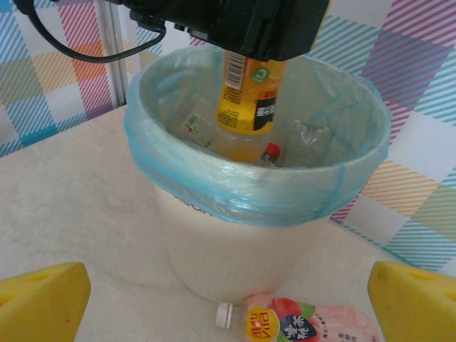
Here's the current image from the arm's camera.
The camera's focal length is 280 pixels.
Query: Is the pink bottle seen at [306, 323] located on the left relative to the gripper in this image? Write 1 for yes and 0 for no.
Result: 0
Query: My hand camera: how far up or down to the pink bottle seen at [306, 323] from my aim (m)? A rough figure will do.
Result: Down 0.26 m.
Query: fingertips to the orange-yellow bottle seen at [246, 93] under 0.29 m? Write 1 for yes and 0 for no.
Result: 1
Query: Camera distance of the pink bottle seen at [306, 323] (m)? A rough figure will do.
Result: 0.36 m.
